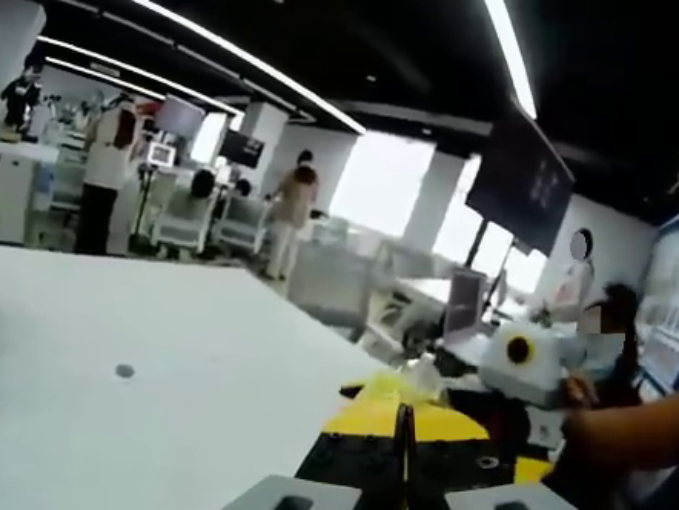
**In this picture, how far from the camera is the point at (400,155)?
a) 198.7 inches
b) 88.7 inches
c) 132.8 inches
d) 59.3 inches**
a

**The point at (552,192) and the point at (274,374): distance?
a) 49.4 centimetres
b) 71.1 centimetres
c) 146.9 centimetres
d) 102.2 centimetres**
d

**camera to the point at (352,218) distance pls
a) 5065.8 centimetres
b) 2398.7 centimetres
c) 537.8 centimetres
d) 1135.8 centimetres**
c

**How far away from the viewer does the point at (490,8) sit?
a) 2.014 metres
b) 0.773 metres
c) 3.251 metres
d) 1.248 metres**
d

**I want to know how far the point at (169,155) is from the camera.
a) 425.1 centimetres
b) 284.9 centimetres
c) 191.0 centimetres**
b

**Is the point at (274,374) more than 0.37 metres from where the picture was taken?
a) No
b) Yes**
b

